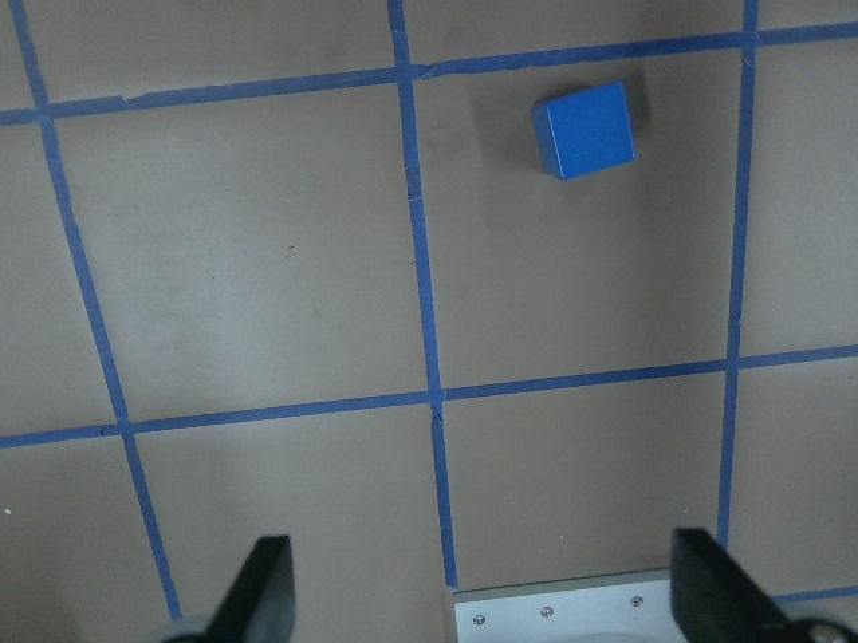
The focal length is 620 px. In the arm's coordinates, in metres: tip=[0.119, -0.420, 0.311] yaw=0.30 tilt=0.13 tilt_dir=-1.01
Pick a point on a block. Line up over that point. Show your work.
Block: pixel (582, 126)
Going straight down, the gripper lands at: (433, 299)
Offset right in the picture: about 0.095 m
Offset up in the picture: about 0.119 m
Picture right, in the arm's axes = (cos(yaw), sin(yaw)) = (cos(0.30), sin(0.30)) = (0.955, 0.296)
Picture up, in the arm's axes = (-sin(yaw), cos(yaw)) = (-0.296, 0.955)
Move = offset right * picture right + offset up * picture up = 0.095 * (0.955, 0.296) + 0.119 * (-0.296, 0.955) = (0.056, 0.142) m
Target = tip + move = (0.119, -0.420) + (0.056, 0.142) = (0.175, -0.278) m
Length of the move = sqrt(0.056^2 + 0.142^2) = 0.153 m
Lined up to begin with (within 0.02 m)? 0.153 >= 0.02, so no
